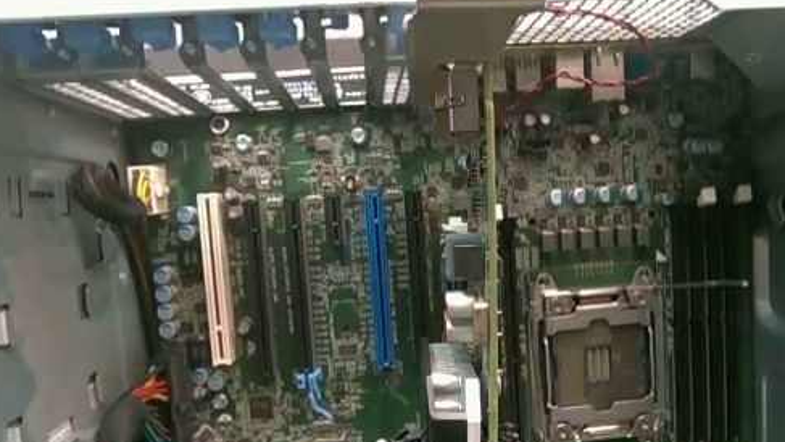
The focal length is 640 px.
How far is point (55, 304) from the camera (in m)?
0.242
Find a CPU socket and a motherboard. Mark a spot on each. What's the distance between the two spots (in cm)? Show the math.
CPU socket: pixel (598, 384), depth ≈ 34.7 cm
Motherboard: pixel (319, 250), depth ≈ 33.1 cm
Offset across the image ≈ 16.6 cm
Depth offset = 34.7 − 33.1 = 1.6 cm
Straight-line distance = √(offset across the image² + depth offset²) = √(16.6² + 1.6²) = 16.7 cm
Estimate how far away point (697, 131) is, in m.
0.343
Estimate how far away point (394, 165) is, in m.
0.331
